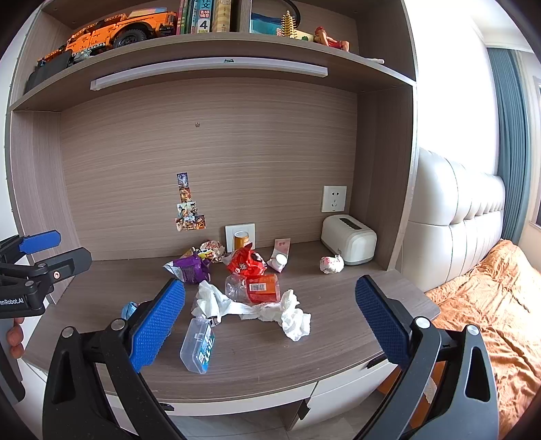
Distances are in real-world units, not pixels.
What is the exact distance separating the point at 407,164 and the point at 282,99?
35.6cm

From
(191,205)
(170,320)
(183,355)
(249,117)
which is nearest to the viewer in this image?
(170,320)

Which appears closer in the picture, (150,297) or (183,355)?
(183,355)

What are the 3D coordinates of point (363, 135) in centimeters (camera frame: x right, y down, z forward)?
(27.9, -25.5, 55.2)

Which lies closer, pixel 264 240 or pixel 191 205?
pixel 191 205

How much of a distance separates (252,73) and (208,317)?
525mm

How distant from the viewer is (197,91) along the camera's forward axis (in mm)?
431

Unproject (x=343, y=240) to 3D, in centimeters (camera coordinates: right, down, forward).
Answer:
(19.5, 5.5, 54.2)

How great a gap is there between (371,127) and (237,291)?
54.8cm

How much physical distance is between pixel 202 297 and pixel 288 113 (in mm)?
488

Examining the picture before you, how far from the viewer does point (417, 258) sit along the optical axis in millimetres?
622

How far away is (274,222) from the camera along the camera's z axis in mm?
619

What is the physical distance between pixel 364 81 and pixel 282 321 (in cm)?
55.9

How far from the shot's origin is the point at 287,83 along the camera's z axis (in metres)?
0.479

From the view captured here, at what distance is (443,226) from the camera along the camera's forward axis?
0.607 meters

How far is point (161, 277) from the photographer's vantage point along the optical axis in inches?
18.63

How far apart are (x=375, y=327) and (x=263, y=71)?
498mm

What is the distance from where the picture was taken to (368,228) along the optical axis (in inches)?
21.70

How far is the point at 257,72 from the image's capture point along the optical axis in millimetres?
407

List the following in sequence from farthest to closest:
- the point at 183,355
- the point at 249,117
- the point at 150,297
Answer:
the point at 249,117, the point at 150,297, the point at 183,355

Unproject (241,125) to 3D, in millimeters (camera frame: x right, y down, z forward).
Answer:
(-73, -240, 496)

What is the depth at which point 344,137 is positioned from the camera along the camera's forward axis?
0.577 metres
